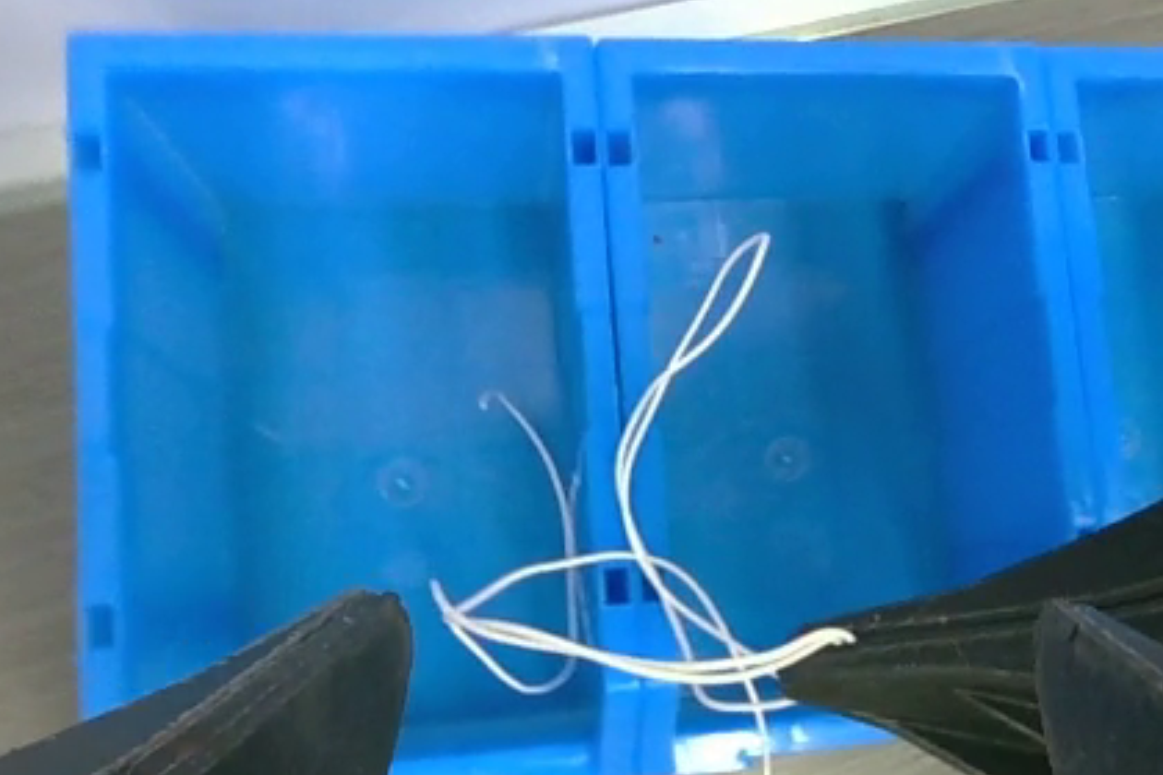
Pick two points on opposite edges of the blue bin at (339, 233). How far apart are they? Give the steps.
Real size ≈ 14.8 cm
Edges: (79, 417), (616, 406)
Size in pixels = sqrt((616 - 79)^2 + (417 - 406)^2) = 537 px
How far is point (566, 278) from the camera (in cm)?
35.1
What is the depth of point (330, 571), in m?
0.41
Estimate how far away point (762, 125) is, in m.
0.39
